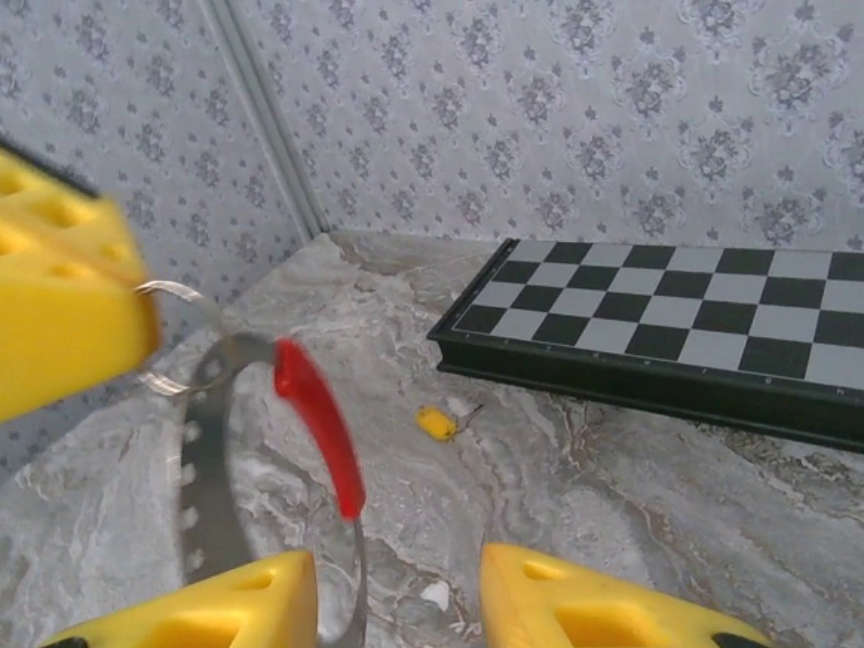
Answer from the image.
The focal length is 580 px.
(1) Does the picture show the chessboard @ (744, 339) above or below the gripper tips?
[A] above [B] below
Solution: [A]
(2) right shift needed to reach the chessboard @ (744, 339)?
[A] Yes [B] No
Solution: [A]
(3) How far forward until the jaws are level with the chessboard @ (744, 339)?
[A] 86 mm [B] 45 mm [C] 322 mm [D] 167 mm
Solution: [C]
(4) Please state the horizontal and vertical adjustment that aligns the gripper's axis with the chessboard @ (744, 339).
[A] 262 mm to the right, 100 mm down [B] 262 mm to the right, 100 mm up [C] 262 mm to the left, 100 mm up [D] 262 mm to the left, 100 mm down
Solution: [A]
